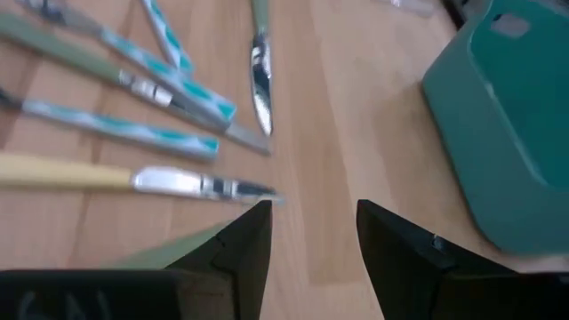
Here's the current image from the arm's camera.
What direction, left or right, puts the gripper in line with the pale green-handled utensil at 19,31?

Left, as far as I can tell.

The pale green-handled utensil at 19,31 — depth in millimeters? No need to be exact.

I'd say 189 millimetres.

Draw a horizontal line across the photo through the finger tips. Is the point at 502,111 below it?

No.

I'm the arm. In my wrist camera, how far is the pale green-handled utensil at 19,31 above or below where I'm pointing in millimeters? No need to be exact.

Nudge it 70 millimetres up.

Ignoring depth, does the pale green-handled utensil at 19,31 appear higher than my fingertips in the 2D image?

Yes.

